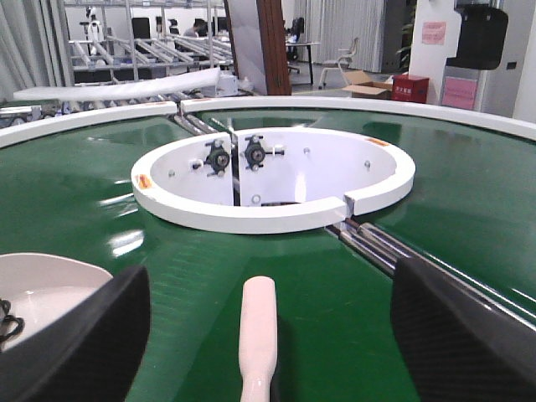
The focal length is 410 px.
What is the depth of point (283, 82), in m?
2.19
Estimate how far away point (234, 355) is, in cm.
46.1
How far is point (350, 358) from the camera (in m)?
0.46
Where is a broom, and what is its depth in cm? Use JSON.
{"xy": [257, 327], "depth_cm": 42.2}
